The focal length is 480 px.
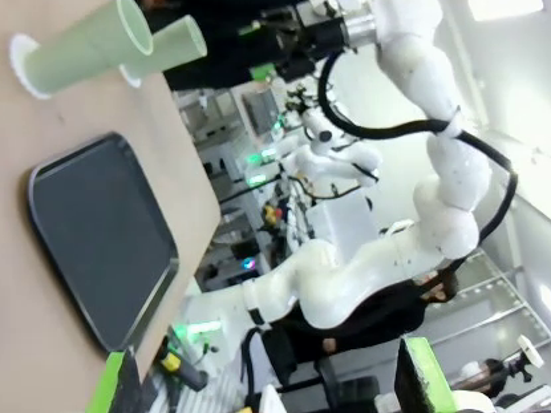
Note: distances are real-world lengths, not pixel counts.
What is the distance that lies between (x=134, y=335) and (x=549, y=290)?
177.46 inches

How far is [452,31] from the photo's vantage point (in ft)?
13.70

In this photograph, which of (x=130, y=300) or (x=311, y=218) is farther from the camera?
(x=311, y=218)

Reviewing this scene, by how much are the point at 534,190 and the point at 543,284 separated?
1.03 meters

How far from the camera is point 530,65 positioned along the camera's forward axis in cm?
320.4

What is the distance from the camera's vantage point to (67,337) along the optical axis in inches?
19.74

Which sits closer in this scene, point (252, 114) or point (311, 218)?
point (252, 114)

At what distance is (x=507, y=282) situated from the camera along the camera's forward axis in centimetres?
470.8

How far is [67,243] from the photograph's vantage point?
0.55 m

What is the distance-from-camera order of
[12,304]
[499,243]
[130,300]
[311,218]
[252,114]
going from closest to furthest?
[12,304] < [130,300] < [252,114] < [311,218] < [499,243]

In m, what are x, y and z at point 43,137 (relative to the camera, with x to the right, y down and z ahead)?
(-0.308, -0.091, 0.584)

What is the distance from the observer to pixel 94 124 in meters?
0.73

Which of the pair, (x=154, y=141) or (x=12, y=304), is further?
(x=154, y=141)

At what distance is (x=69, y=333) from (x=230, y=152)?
2.07 metres

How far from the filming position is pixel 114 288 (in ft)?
2.01

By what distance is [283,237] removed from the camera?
279.9 cm

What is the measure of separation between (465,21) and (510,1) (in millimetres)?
850

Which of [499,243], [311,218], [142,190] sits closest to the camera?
[142,190]

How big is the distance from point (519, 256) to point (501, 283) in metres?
0.40

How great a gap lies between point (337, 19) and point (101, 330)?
1.779 ft

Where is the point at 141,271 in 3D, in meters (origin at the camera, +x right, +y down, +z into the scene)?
(-0.200, 0.099, 0.699)

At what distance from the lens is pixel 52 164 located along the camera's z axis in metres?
0.56

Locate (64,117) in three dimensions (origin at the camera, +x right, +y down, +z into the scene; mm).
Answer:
(-307, -130, 647)
